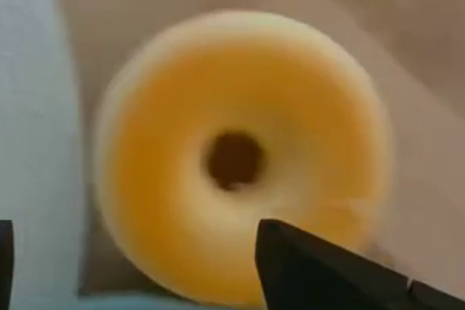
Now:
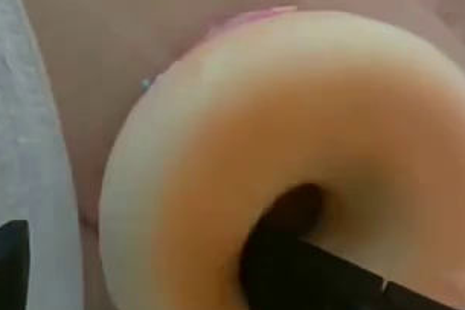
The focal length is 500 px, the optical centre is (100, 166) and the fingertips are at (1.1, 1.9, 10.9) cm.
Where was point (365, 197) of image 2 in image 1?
[275, 142]
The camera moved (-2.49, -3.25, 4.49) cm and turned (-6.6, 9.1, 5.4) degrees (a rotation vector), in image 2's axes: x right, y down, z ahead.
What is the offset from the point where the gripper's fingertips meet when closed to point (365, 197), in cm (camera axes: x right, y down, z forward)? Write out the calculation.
Same point in image 1: (275, 142)
Lens distortion: small
Without the rotation = (275, 142) rotated by (6.6, -9.1, -5.4) degrees = (186, 74)
Shift in x = 186 - 365 = -179 px
Pixels from centre = 186 - 100 = 86 px
Depth = (focal length × move right - pixels from centre × move ahead) / shift = (500 × (-2.49) - 86 × 4.49) / (-179) = (-1245 - 386.14) / (-179) = -1631.14 / (-179) = 9.1 cm
Right of the camera = (x - centre x) × depth / focal length = (365 - 100) × 9.1 / 500 = 4.8 cm
Down from the camera = (y - centre y) × depth / focal length = (197 - 166) × 9.1 / 500 = 0.6 cm
From the fingertips = (right, down, depth) - fingertips = (4.8, 0.6, 9.1) - (1.1, 1.9, 10.9) = (3.7, -1.3, -1.8) cm
Between the fingers? no
